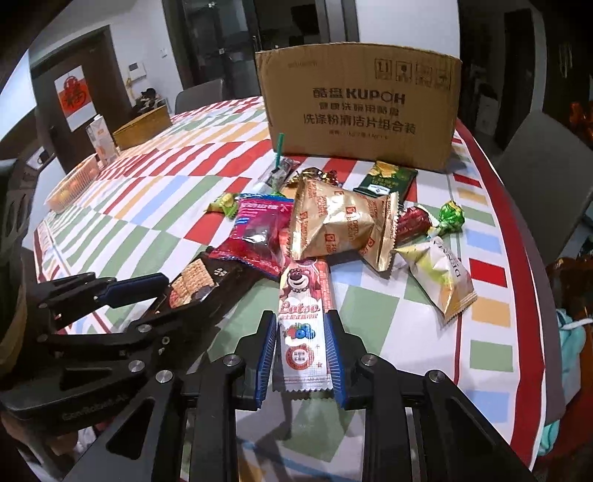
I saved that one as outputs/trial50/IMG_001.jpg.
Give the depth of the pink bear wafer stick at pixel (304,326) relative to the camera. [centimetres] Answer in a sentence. The pink bear wafer stick at pixel (304,326) has a depth from the camera of 12.4 cm.
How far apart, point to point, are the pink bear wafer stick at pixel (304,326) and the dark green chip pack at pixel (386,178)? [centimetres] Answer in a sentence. From the pink bear wafer stick at pixel (304,326) to the dark green chip pack at pixel (386,178) it is 17.4 cm.
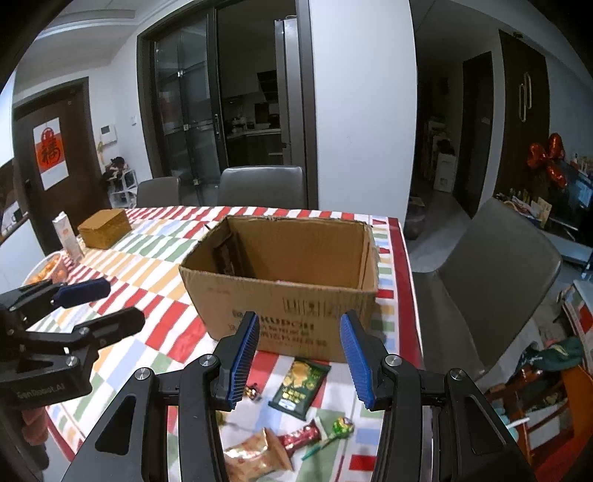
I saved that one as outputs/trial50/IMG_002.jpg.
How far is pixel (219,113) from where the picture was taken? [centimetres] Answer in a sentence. Pixel (219,113) lies at roughly 136.1 cm from the camera.
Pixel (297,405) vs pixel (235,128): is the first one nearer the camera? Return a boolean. True
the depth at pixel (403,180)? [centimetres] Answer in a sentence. The scene depth at pixel (403,180) is 125.3 cm.
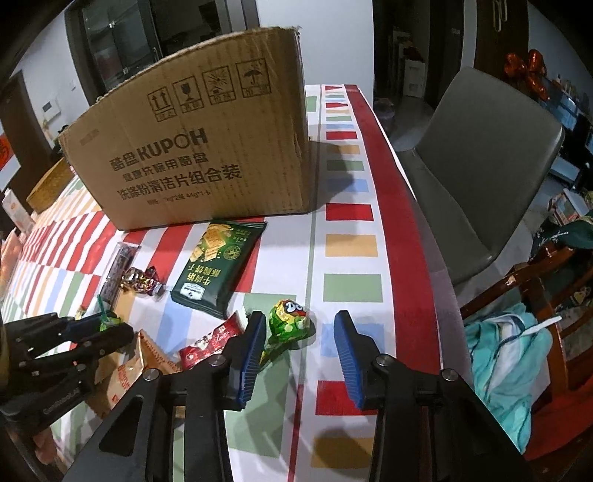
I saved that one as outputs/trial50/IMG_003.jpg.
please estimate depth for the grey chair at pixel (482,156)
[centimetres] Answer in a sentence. Seen from the camera, the grey chair at pixel (482,156) lies at a depth of 36.7 cm.
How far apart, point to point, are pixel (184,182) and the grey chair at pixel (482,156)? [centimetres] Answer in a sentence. The actual distance between pixel (184,182) and the grey chair at pixel (482,156) is close to 58.3 cm.
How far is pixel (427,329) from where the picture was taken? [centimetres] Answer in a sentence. Pixel (427,329) is at a depth of 12.9 cm.
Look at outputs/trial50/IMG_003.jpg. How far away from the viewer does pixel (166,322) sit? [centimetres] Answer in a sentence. Pixel (166,322) is at a depth of 15.2 cm.
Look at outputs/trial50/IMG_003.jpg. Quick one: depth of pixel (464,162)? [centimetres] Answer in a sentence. The camera is separated from pixel (464,162) by 43.5 cm.
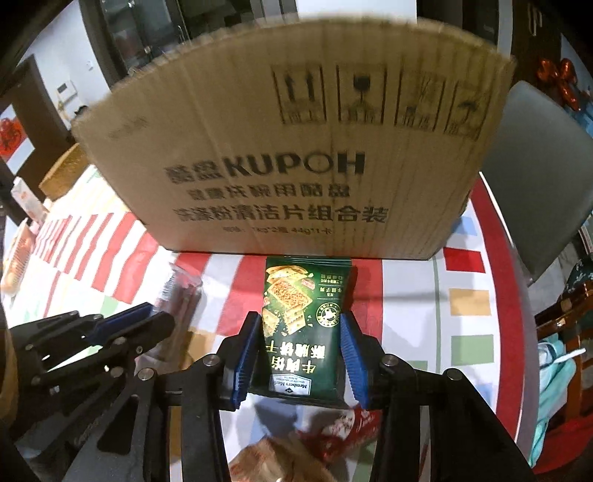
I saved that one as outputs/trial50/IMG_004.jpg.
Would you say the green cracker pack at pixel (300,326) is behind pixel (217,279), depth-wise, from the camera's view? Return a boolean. False
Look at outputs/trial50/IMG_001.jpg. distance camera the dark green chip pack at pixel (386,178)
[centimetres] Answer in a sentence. The range from the camera to the dark green chip pack at pixel (386,178) is 21.6 cm.
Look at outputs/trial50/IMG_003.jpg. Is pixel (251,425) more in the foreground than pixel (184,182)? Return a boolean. True
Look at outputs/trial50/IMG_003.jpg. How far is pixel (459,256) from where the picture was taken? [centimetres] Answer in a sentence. Pixel (459,256) lies at roughly 42.2 cm from the camera.
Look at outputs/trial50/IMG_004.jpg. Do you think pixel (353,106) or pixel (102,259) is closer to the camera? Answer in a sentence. Looking at pixel (353,106) and pixel (102,259), the camera sits closer to pixel (353,106).
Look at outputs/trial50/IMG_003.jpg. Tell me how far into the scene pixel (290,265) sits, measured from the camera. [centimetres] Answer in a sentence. Seen from the camera, pixel (290,265) lies at a depth of 16.9 cm.
